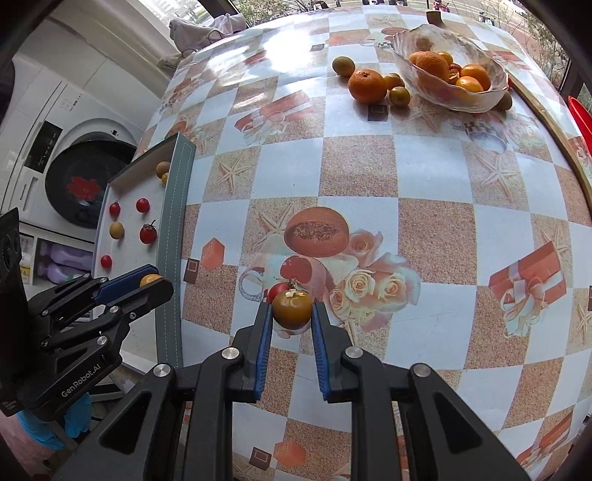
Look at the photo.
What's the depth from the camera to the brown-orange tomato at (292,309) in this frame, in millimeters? 113
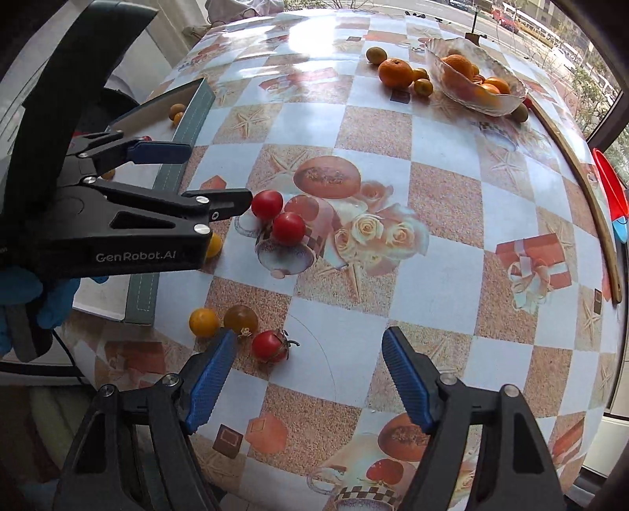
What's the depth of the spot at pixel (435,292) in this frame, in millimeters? 147
